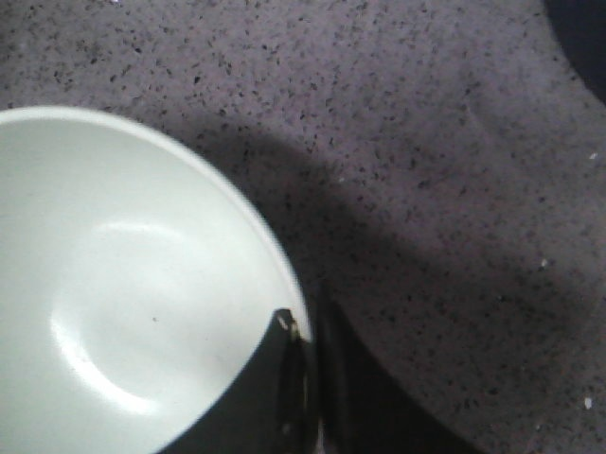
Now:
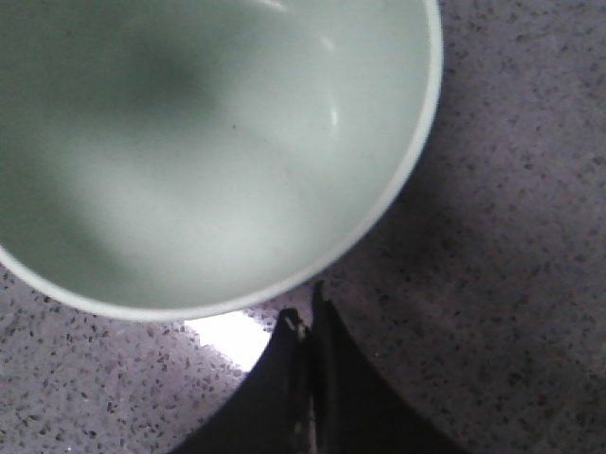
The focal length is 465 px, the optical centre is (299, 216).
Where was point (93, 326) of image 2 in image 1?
out of view
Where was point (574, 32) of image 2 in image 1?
[471, 174]
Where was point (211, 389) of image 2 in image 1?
out of view
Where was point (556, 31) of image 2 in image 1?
[454, 175]
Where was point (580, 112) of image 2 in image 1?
[482, 254]
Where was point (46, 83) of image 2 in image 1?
out of view
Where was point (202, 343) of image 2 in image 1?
out of view
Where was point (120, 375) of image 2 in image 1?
out of view
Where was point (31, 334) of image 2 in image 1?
out of view
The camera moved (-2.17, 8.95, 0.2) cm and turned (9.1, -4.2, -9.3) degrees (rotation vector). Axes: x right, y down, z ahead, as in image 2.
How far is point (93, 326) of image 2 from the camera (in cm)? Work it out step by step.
Same point in image 1: out of view, so can't triangulate
Depth by eye ≈ 16.6 cm
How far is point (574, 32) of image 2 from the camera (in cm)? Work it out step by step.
Same point in image 1: (471, 174)
Lens distortion: small
With the camera's turn undone = (471, 174) rotated by (-9.1, 4.2, 9.3) degrees = (510, 280)
Disparity in y = 280 - 32 = 248 px
Pixels from centre = 280 - 216 = 64 px
Depth = (focal length × move down - pixels from centre × move ahead) / disparity = (465 × 8.95 - 64 × 0.2) / 248 = (4161.75 - 12.8) / 248 = 4148.95 / 248 = 16.7 cm
